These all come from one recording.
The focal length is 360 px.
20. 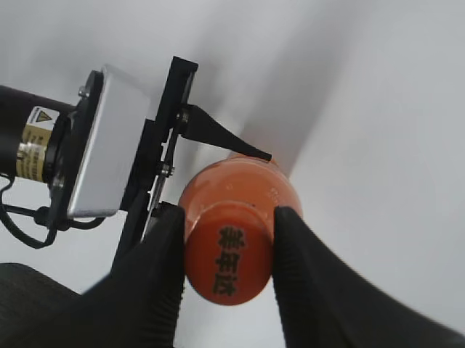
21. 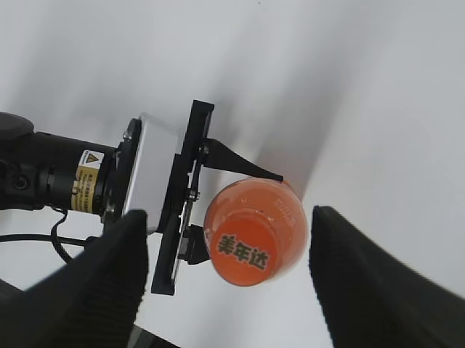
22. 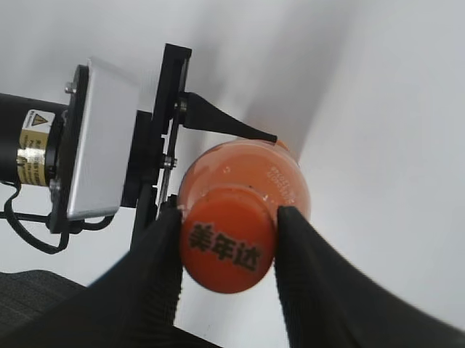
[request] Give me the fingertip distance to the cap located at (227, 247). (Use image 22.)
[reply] 1.8 centimeters.
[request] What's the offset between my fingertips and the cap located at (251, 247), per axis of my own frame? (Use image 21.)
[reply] 0.9 centimeters to the right; 1.9 centimeters down; 1.8 centimeters forward.
